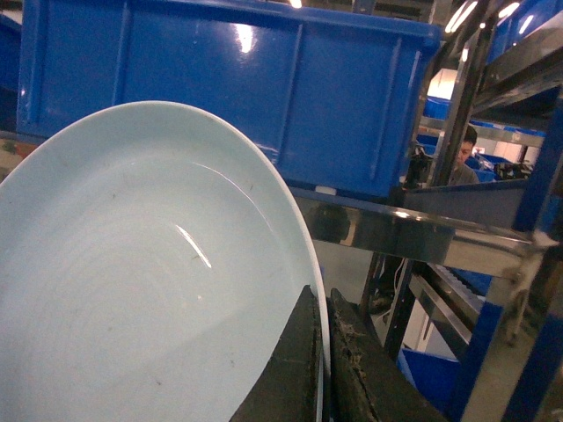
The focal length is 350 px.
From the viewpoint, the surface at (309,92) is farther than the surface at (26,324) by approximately 22 cm.
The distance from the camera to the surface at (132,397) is 12 cm.
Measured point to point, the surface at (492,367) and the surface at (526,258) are 12 cm apart.
